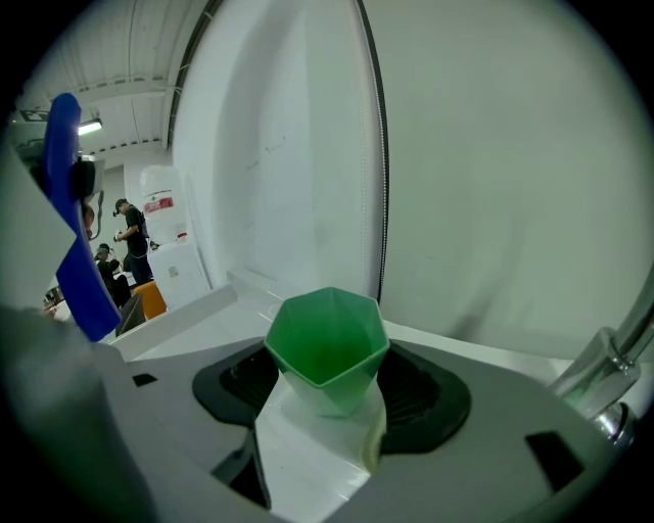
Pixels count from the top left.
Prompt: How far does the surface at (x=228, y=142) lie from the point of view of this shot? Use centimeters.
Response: 24.1 centimeters

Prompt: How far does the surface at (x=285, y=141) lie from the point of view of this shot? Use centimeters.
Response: 15.1 centimeters

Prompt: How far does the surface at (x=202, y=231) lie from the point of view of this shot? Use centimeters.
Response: 61.5 centimeters

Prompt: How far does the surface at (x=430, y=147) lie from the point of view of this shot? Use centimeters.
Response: 17.2 centimeters

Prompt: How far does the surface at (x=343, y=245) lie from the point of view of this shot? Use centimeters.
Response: 20.8 centimeters

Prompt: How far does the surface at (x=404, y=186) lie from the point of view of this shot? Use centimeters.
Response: 21.7 centimeters

